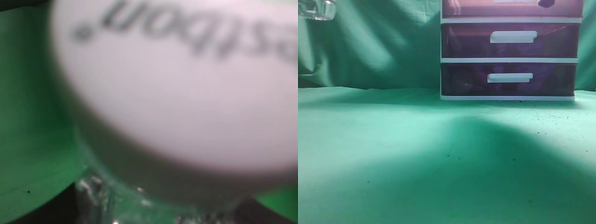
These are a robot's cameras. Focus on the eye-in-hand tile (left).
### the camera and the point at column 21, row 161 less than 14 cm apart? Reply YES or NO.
NO

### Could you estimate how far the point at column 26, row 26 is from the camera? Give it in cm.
48.2 cm or so.

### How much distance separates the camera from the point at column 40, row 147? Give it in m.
Looks like 0.355 m.

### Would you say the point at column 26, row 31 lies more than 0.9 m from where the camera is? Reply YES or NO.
NO

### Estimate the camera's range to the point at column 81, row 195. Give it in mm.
About 75 mm from the camera.

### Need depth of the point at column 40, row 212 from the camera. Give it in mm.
Around 65 mm.

